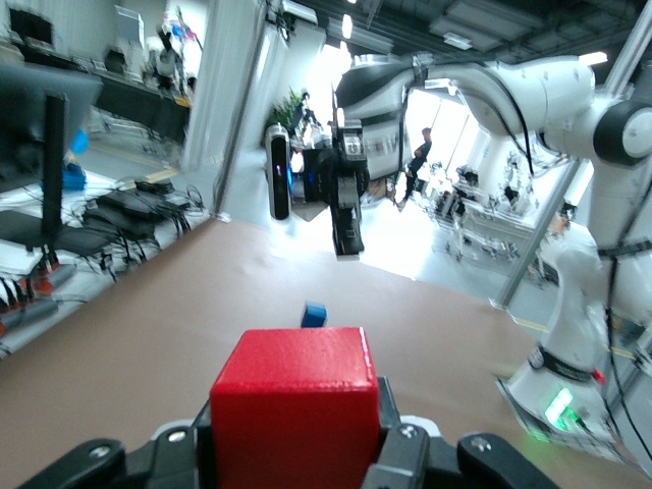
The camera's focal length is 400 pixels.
Along the camera's viewing axis, point <440, 462> is 11 centimetres out.
Looking at point <174, 242> and point <419, 443>, the one further back is point <174, 242>.
The real-world distance between point <174, 242> and point <415, 357> is approximately 76 centimetres.
The estimated depth of point <367, 433> from the camera is 12 centimetres.
Seen from the camera, point <217, 287> lies at a depth of 100 centimetres.
Point <367, 433> and point <440, 462> are 2 centimetres apart.
The distance from the camera to point <415, 357> is 99 centimetres.
The estimated distance from point <217, 287> to point <88, 331> is 34 centimetres.
